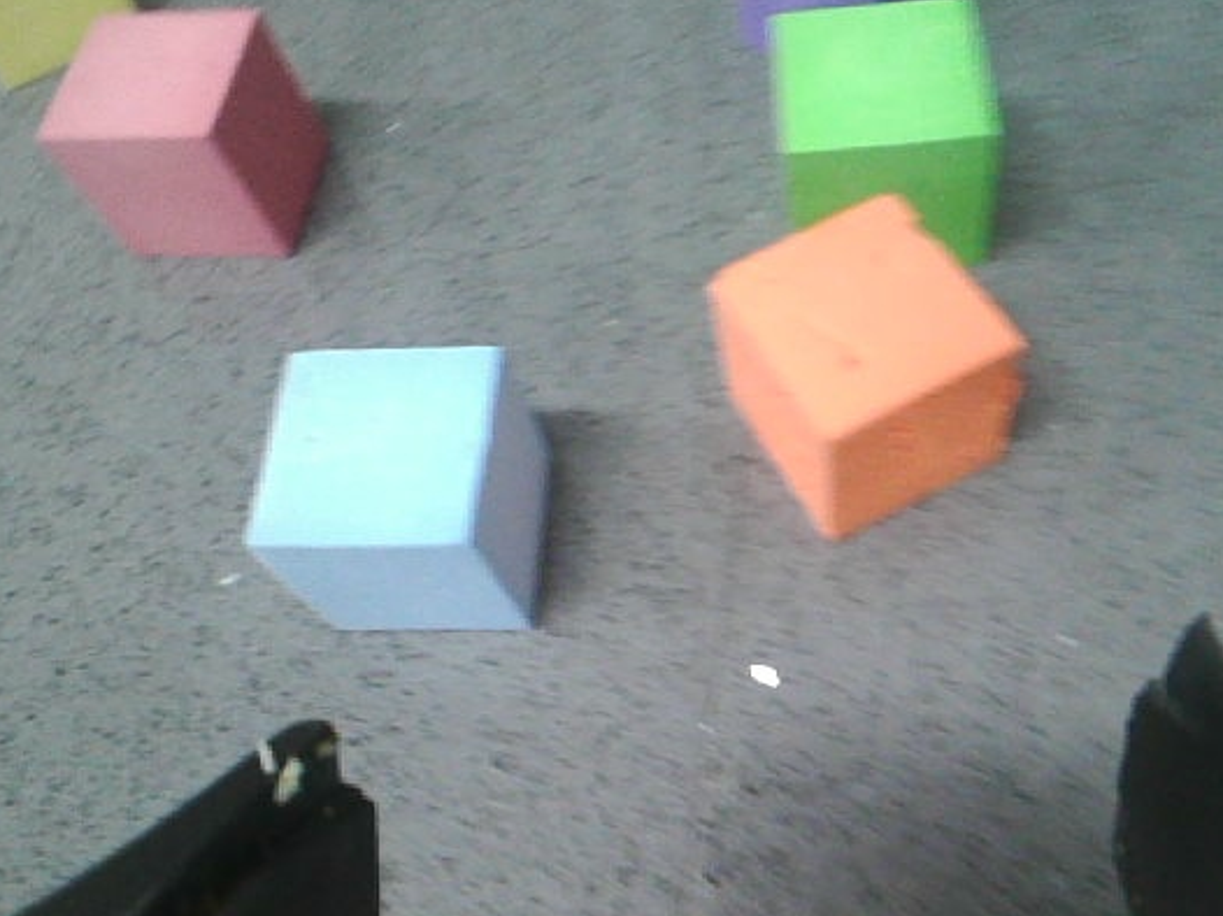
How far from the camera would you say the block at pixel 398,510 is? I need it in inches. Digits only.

12

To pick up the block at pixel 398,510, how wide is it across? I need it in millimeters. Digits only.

83

